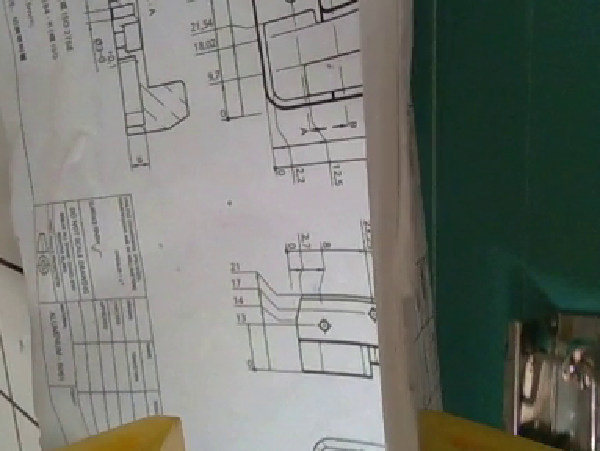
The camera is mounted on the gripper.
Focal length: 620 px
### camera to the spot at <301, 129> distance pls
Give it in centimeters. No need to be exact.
15 centimeters.

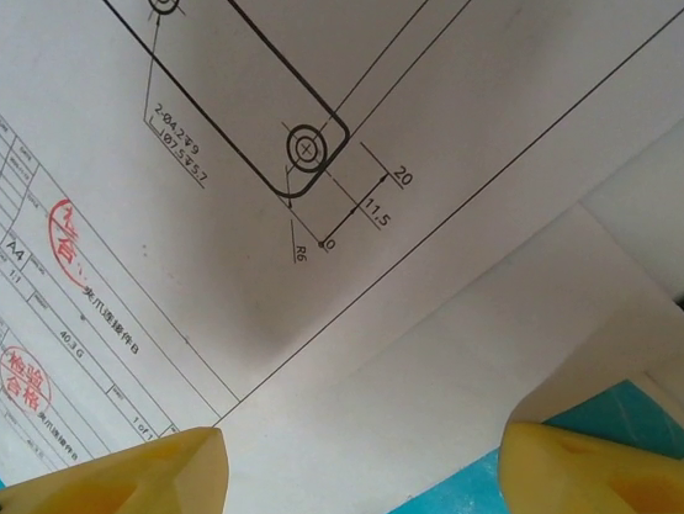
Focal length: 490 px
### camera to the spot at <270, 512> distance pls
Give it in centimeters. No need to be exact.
12 centimeters.

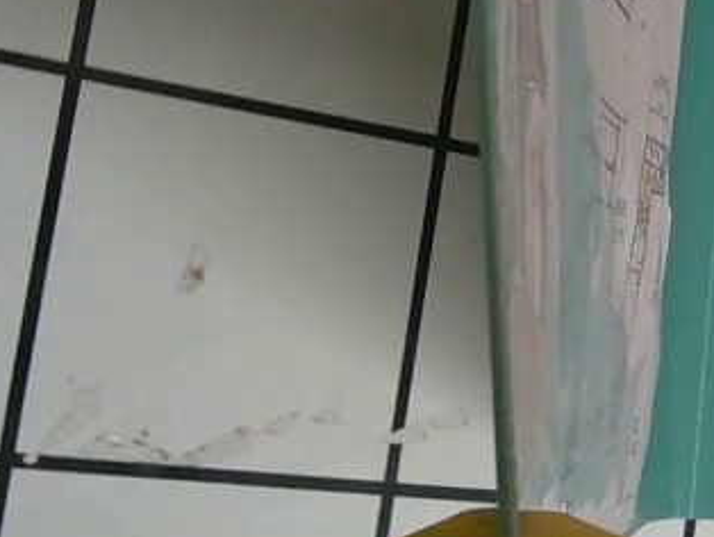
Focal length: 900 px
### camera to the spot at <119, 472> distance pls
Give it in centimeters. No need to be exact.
25 centimeters.

